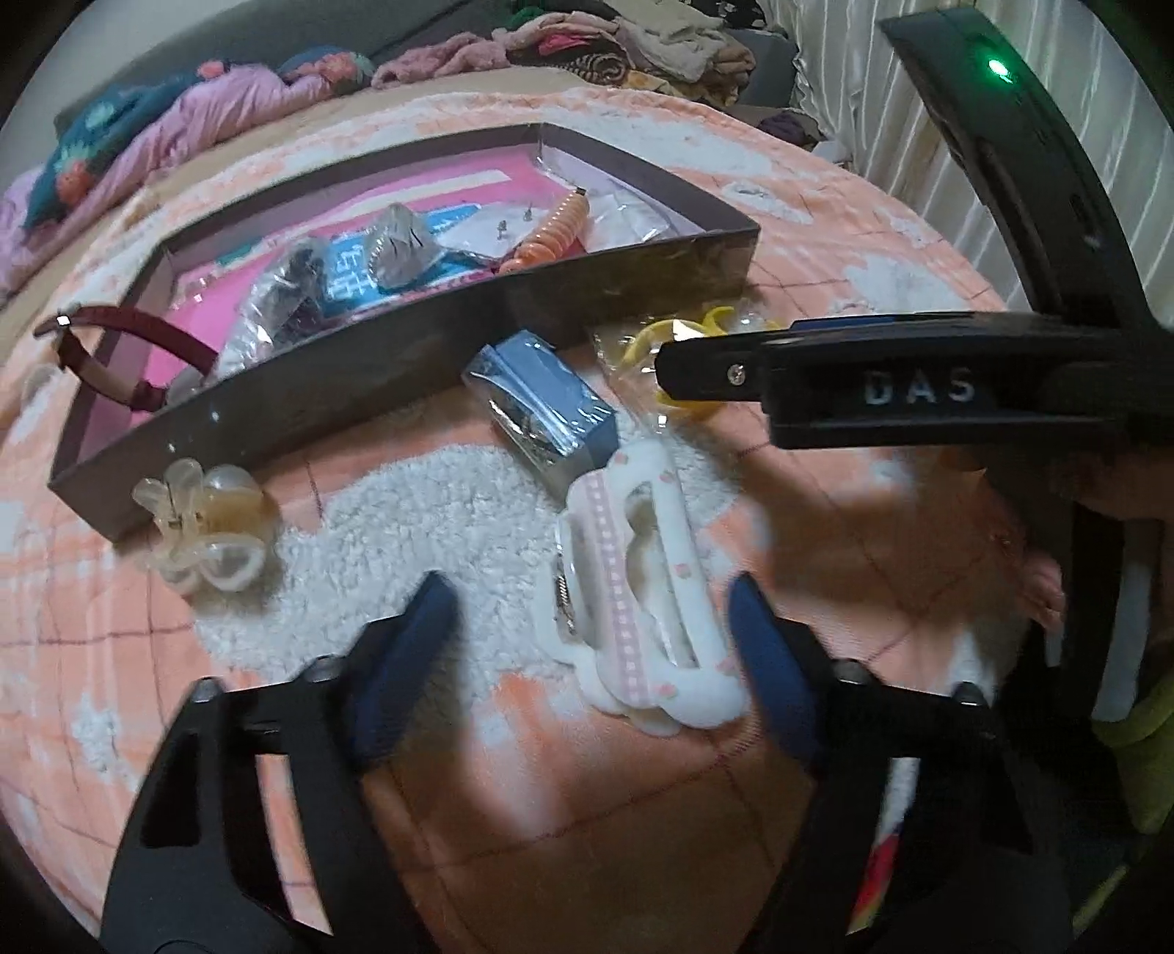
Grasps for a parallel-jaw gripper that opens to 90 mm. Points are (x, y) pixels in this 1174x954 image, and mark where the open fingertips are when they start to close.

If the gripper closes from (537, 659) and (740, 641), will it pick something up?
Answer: Yes

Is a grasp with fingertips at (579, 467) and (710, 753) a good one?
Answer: No

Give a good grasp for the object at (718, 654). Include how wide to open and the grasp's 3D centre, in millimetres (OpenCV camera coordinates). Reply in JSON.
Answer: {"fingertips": [[514, 616], [728, 578]], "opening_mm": 57, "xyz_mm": [10, 33, 111]}

